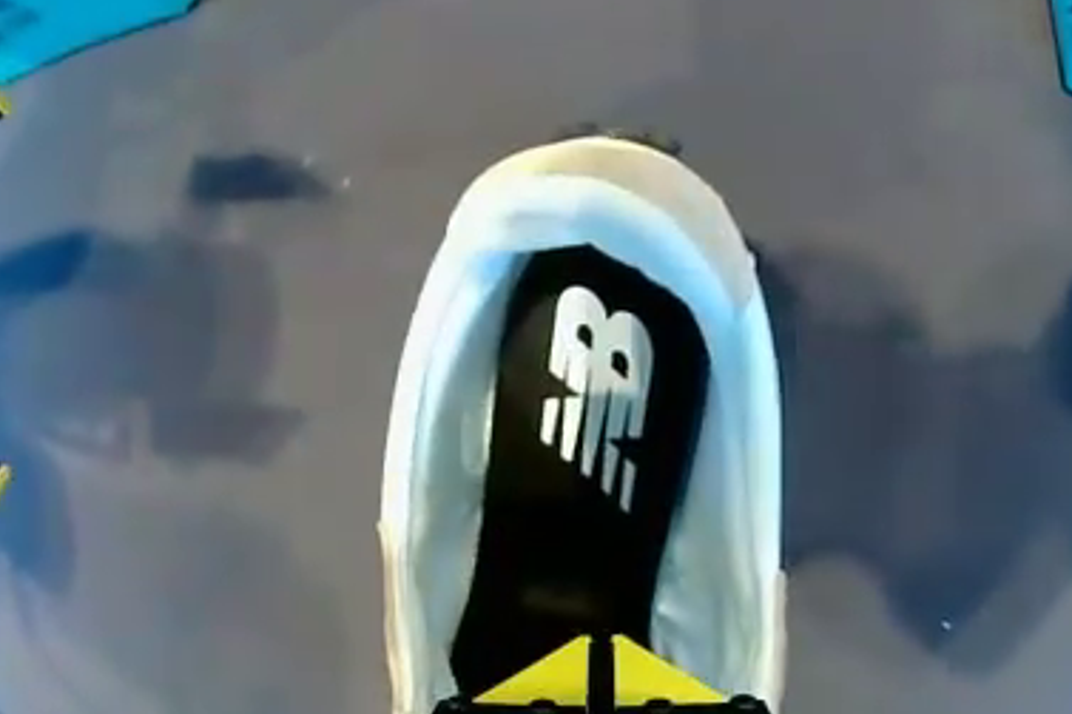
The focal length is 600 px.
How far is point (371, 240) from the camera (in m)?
0.203
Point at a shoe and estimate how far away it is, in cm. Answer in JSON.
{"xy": [584, 433], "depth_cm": 16.6}
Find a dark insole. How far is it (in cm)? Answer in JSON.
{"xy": [604, 354], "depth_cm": 16.2}
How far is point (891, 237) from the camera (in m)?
0.194
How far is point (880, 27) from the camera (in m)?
0.181
